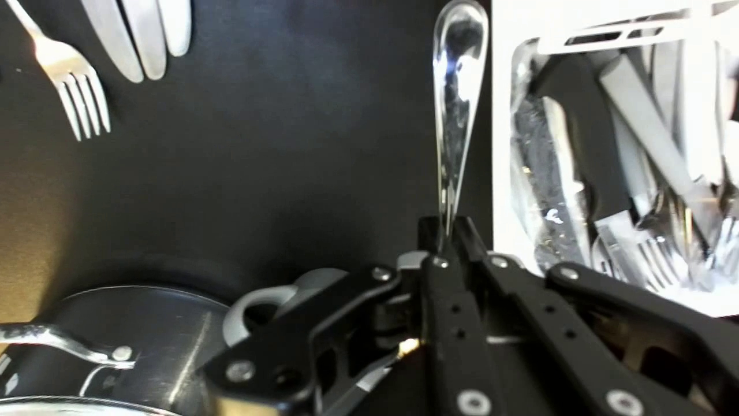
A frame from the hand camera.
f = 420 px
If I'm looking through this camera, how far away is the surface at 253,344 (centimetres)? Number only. 9.3
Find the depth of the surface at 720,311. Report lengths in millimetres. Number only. 313
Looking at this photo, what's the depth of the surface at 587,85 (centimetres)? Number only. 22.6
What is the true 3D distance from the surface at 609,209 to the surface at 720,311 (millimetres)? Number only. 136
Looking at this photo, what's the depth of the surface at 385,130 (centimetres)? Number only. 27.5
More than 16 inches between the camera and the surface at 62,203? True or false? False
